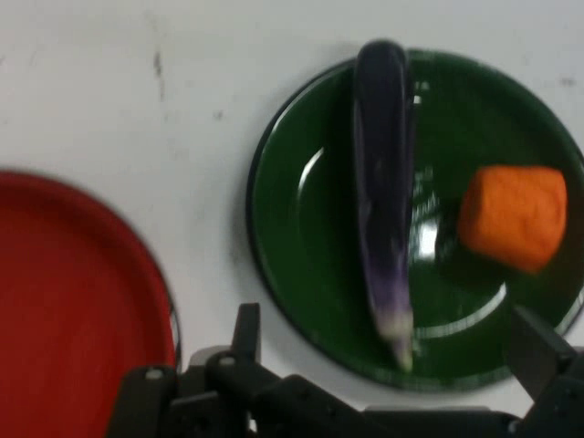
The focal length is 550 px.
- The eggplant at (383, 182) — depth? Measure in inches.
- 13.2 inches
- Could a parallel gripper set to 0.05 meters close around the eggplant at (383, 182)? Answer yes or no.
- yes
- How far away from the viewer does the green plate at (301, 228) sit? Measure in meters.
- 0.367 meters
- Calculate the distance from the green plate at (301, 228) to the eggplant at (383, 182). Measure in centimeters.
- 6.5 centimeters
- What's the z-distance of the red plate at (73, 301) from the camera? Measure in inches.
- 13.7 inches
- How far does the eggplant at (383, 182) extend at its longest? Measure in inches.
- 7.3 inches
